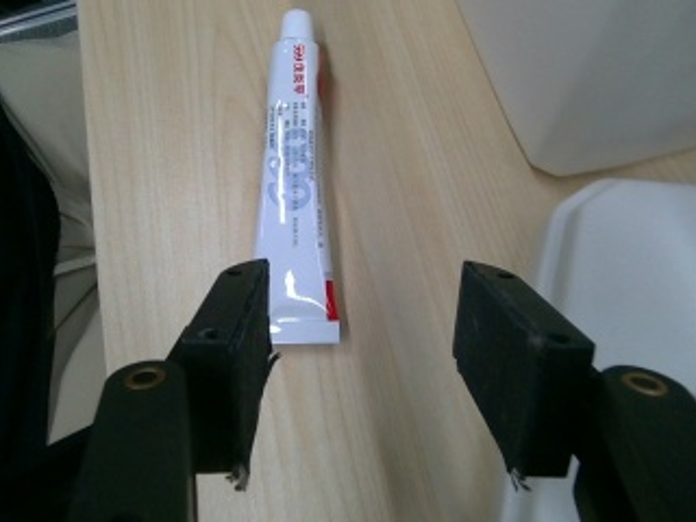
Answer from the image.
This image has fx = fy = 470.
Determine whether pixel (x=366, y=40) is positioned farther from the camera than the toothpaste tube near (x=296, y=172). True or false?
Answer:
true
